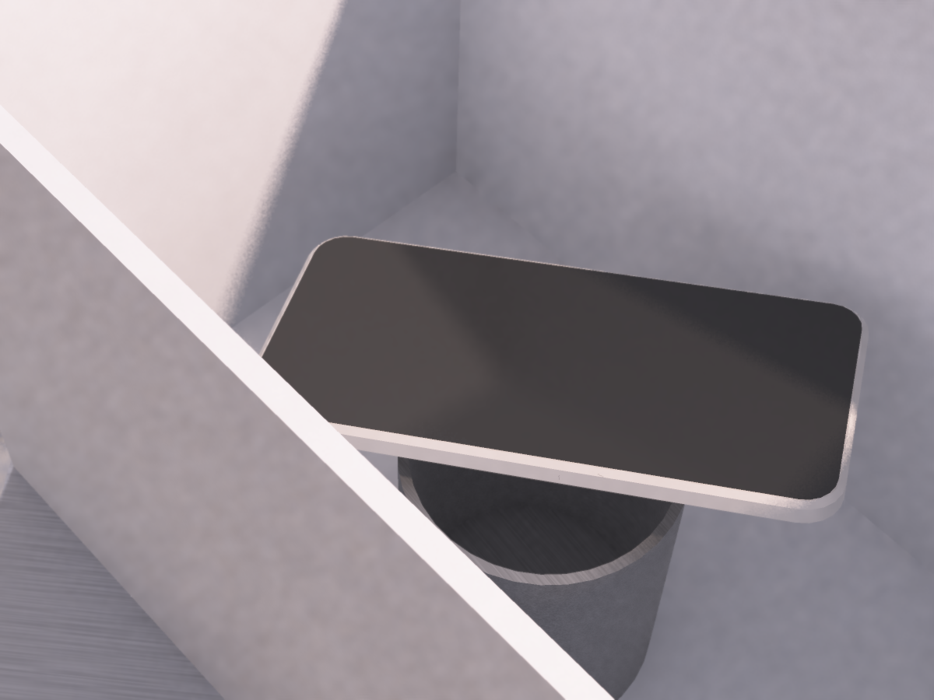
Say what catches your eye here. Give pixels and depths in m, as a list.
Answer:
- phone [577, 375]: 0.471 m

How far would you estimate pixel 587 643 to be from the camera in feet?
1.596

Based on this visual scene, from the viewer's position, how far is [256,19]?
51.5 cm

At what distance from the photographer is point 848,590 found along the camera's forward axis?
0.564 metres

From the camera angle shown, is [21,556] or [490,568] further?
[21,556]

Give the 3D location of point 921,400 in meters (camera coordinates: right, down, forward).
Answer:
(0.133, 0.015, 0.518)

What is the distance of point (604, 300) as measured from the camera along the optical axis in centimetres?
49.2

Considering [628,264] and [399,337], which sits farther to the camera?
[628,264]

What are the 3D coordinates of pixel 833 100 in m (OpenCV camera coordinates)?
(0.098, -0.066, 0.471)

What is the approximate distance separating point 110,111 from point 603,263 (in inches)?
7.59

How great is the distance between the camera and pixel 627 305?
490 mm

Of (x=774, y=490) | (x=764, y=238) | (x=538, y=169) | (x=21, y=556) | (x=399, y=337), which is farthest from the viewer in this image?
(x=538, y=169)

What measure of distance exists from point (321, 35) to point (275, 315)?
116mm

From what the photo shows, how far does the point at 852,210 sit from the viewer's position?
49.2 centimetres

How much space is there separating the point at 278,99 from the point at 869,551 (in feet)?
0.781

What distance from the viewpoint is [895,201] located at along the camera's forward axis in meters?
0.476

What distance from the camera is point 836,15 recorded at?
451 millimetres

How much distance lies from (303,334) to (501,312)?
5.5 centimetres
